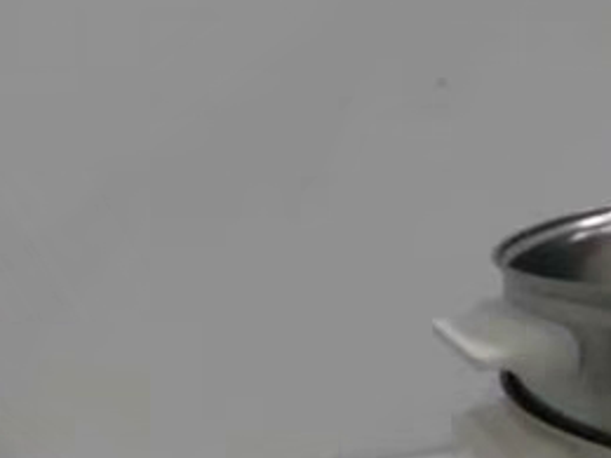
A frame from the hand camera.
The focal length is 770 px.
pixel [137, 266] depth (from camera): 26.5 inches
pixel [294, 337] depth (from camera): 27.4 inches
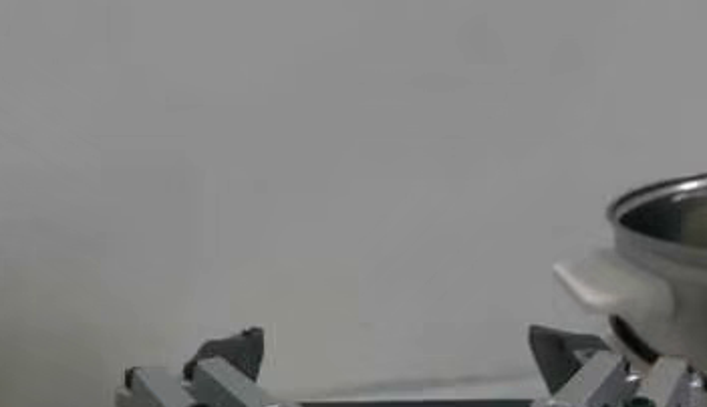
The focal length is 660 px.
pixel [637, 277] depth (from camera): 14.1 inches
pixel [428, 174] depth (from camera): 26.4 inches
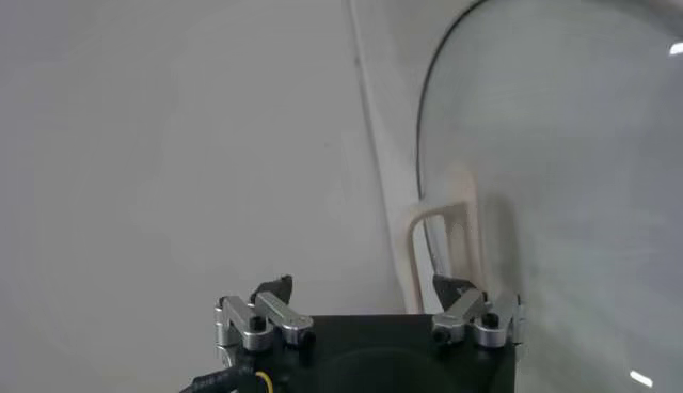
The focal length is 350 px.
pixel [316, 57] depth (from camera): 19.3 inches
pixel [392, 239] depth (from camera): 21.7 inches
